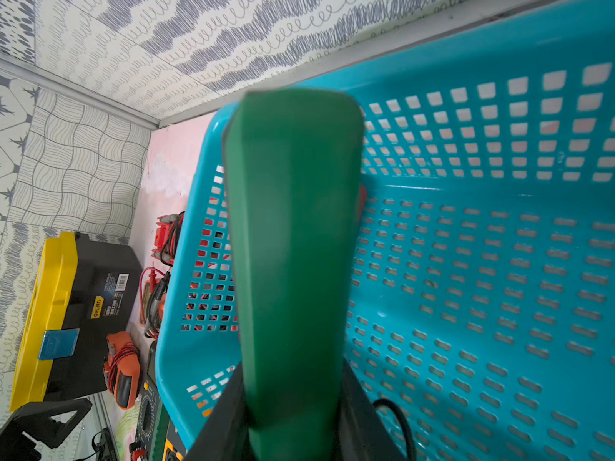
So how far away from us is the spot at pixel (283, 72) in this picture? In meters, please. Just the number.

0.377

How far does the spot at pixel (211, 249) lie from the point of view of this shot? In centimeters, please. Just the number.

26.6

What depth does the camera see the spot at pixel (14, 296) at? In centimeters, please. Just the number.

58.2

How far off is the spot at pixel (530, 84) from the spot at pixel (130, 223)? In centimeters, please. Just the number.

90.5

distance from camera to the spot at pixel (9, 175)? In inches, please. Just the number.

21.7

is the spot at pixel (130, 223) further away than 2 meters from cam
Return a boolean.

False

